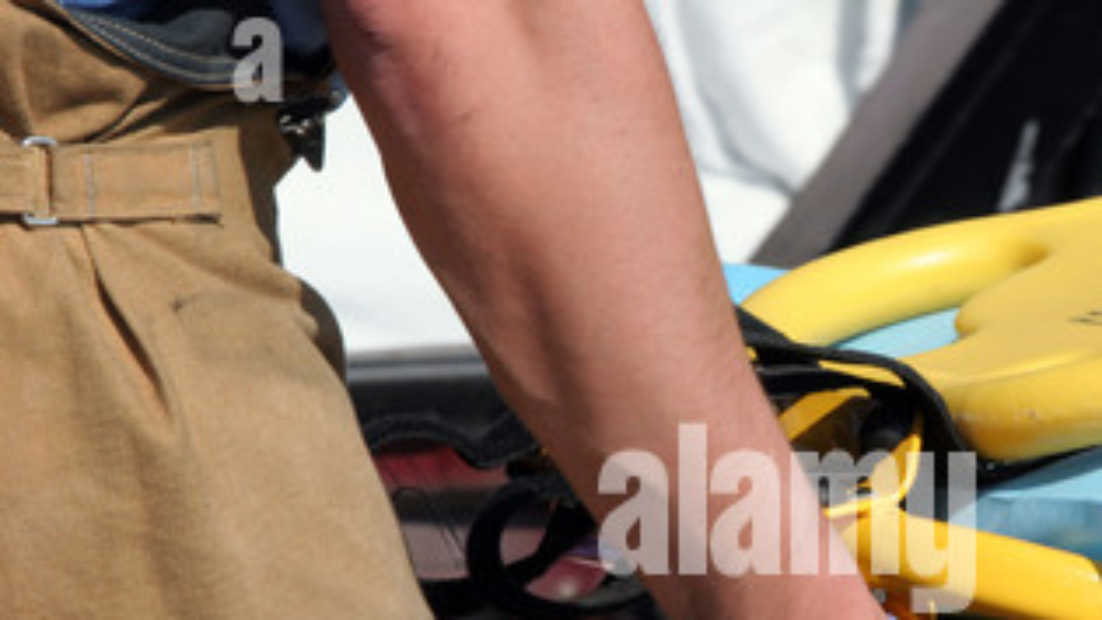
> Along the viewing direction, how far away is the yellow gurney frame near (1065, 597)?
Roughly 127 cm.
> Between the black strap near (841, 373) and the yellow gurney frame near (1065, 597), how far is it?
14 cm or so.
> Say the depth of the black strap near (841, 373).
Approximately 134 cm.
